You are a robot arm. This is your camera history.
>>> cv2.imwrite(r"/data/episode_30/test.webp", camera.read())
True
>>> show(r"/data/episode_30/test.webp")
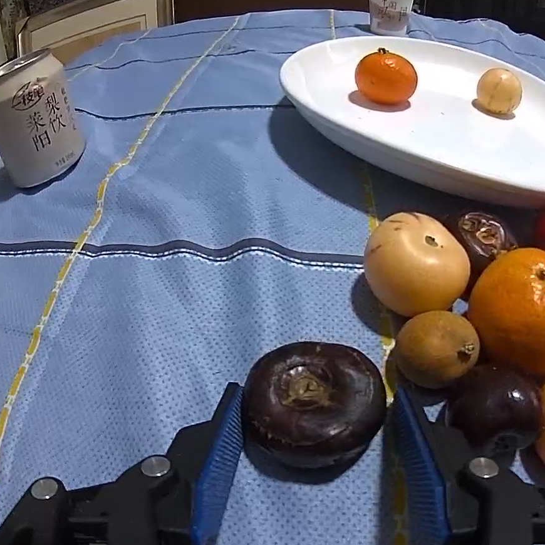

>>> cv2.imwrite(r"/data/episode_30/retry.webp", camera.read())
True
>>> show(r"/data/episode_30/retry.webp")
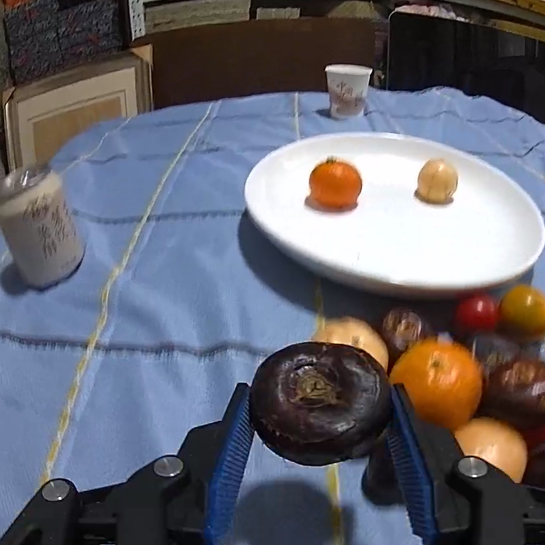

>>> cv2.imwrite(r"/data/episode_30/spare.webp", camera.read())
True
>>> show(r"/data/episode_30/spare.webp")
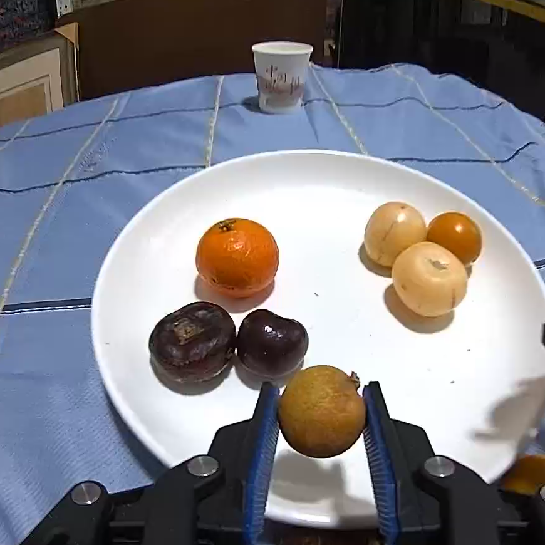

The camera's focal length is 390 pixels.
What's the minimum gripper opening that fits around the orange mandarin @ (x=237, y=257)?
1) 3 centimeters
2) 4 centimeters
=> 2
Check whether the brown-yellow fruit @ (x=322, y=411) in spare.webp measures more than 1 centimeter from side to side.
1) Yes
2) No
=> 1
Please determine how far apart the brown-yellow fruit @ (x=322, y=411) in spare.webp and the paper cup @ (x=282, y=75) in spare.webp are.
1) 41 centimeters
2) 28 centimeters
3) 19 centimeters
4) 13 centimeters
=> 1
